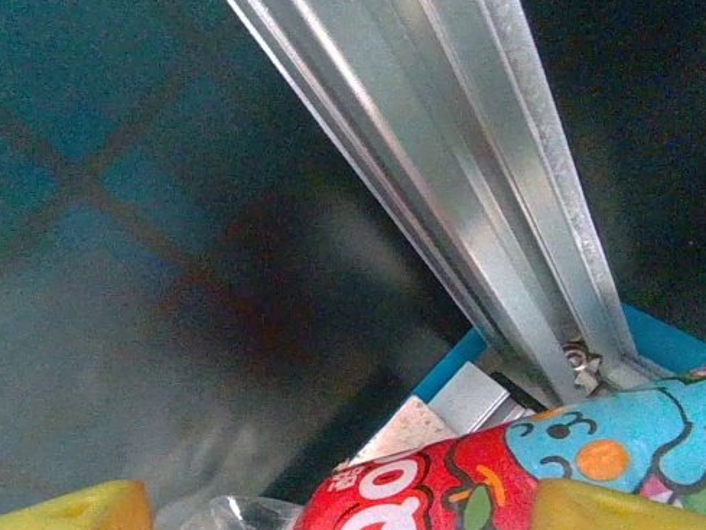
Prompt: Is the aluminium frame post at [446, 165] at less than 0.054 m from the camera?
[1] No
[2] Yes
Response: 1

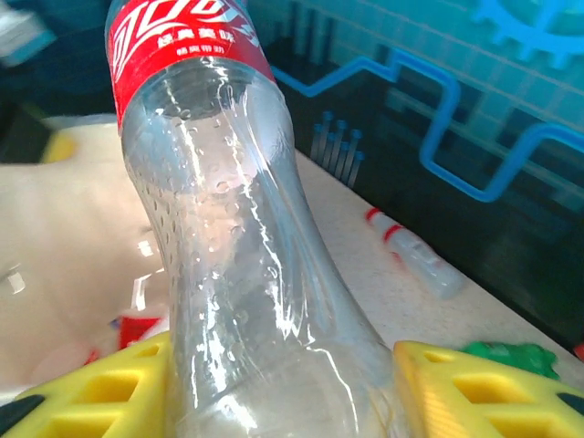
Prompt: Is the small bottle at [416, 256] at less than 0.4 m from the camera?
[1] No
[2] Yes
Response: 1

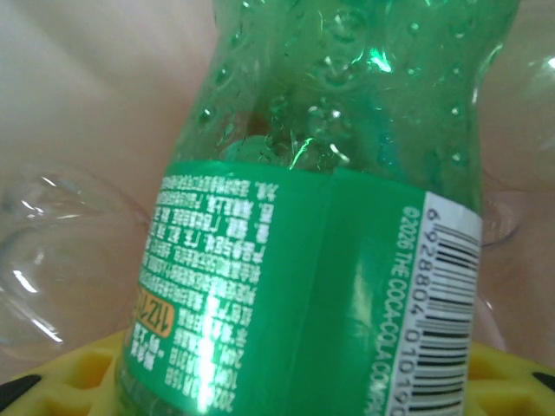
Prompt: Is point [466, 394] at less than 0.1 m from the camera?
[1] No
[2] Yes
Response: 2

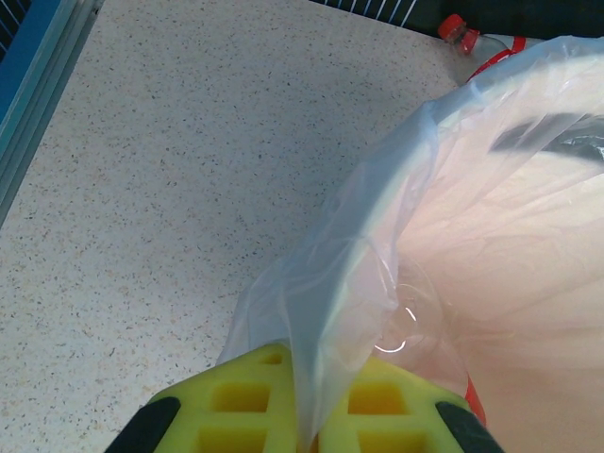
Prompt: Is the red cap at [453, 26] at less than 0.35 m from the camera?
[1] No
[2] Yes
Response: 1

